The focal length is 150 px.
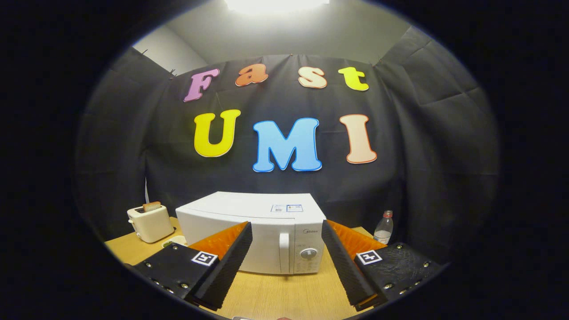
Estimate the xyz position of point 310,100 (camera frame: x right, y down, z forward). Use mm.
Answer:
(122, -416, 723)

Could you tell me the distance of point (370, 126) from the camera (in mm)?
646

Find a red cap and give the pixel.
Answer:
(388, 214)

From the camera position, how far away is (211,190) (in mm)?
716

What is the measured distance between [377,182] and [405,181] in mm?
161

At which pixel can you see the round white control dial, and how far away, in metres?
[308, 254], 0.270 metres

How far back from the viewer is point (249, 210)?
0.34 meters

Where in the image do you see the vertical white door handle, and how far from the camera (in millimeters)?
[284,251], 261 millimeters

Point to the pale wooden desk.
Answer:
[275, 295]

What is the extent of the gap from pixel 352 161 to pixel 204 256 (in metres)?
0.68

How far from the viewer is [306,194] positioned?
514mm

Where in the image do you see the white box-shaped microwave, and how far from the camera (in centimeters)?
(264, 244), 27.2 centimeters

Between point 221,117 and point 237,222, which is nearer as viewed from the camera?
point 237,222

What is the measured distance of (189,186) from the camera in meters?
0.71

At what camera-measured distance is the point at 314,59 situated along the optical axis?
2.556ft

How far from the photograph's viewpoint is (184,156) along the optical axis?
719mm

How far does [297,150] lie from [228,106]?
20.78 inches

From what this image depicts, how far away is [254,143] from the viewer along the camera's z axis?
732 millimetres

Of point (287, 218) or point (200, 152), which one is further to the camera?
point (200, 152)

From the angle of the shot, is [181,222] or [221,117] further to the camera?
[221,117]

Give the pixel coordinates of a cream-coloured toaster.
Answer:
(150, 223)

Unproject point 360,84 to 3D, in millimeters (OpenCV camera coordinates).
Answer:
(471, -606, 719)

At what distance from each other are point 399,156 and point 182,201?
49.28 inches
